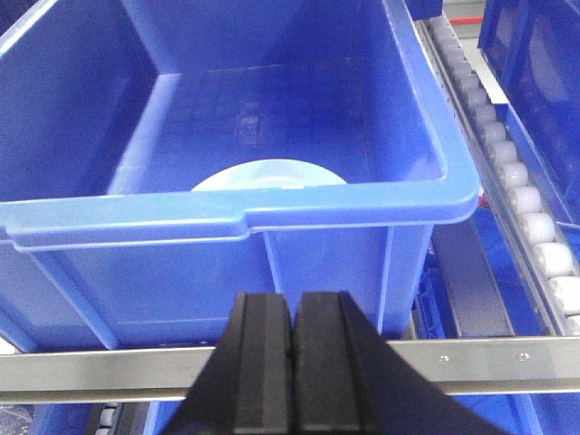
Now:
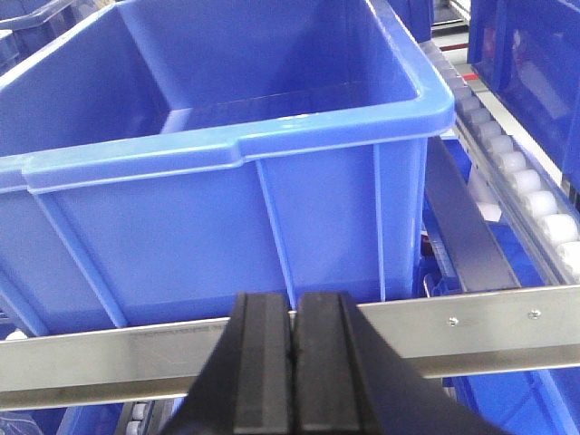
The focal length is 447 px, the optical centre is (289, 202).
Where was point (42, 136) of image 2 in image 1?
[22, 131]
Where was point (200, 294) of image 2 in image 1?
[196, 325]
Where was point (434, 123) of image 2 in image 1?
[456, 212]
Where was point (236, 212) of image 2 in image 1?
[237, 265]
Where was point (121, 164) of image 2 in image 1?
[119, 231]
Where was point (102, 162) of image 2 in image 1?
[98, 228]
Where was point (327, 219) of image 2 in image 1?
[331, 274]
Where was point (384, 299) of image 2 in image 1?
hidden
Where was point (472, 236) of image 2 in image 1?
[471, 270]
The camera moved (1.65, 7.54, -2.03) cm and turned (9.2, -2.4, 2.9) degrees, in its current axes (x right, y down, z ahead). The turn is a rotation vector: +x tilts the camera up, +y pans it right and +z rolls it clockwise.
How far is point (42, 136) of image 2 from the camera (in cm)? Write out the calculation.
Match in image 1: (22, 131)
Lens distortion: small
Corrected for the turn = (22, 131) rotated by (-9.2, 2.4, -2.9) degrees = (48, 217)
Parallax in y = 217 - 136 = 81 px
Pixels from centre = 217 - 202 = 15 px
Depth = (focal length × move down - pixels from centre × move ahead) / parallax = (447 × 7.54 - 15 × (-2.03)) / 81 = (3370.38 - (-30.45)) / 81 = 3400.83 / 81 = 42.0 cm
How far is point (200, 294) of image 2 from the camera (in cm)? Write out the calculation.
Match in image 1: (196, 325)
Lens distortion: small
Corrected for the turn = (196, 325) rotated by (-9.2, 2.4, -2.9) degrees = (219, 410)
Parallax in y = 410 - 294 = 116 px
Pixels from centre = 410 - 202 = 208 px
Depth = (focal length × move down - pixels from centre × move ahead) / parallax = (447 × 7.54 - 208 × (-2.03)) / 116 = (3370.38 - (-422.24)) / 116 = 3792.62 / 116 = 32.7 cm
